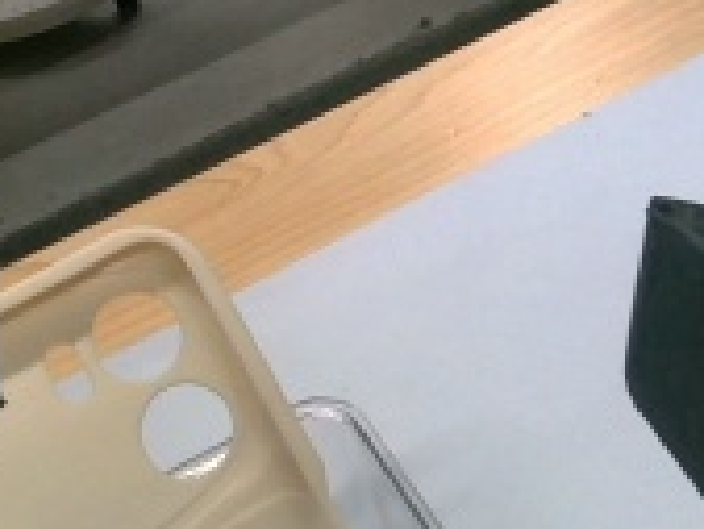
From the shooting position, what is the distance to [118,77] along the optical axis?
1.621m

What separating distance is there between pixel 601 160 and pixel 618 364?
0.088 metres

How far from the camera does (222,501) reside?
17.4 centimetres

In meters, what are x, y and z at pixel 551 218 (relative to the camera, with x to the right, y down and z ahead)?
(0.066, -0.016, 0.315)

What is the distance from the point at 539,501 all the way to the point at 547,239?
9.5 centimetres

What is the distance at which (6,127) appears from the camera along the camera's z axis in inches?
62.13

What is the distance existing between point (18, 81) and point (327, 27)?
61.3 cm

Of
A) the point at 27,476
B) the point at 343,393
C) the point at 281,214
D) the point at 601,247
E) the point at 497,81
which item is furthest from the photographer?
the point at 497,81

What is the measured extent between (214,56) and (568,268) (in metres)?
1.408

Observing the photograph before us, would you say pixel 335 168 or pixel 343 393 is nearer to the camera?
pixel 343 393

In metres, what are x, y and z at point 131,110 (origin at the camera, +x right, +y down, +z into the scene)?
(-0.389, -0.272, 1.541)

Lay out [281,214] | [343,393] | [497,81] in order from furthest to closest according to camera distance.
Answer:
1. [497,81]
2. [281,214]
3. [343,393]

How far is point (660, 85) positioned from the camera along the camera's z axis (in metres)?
0.354

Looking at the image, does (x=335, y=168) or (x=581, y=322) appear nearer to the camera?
(x=581, y=322)

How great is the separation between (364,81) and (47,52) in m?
0.694

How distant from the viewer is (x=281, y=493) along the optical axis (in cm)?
17.4

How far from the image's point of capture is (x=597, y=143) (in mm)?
336

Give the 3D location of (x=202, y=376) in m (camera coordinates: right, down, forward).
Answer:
(-0.030, 0.022, 0.177)

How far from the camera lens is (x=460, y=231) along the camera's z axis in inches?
12.48

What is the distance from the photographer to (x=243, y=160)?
15.62 inches

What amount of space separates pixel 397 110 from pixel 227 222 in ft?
0.311

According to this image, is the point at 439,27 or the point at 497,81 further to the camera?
the point at 439,27

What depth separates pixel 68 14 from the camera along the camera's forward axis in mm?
1679
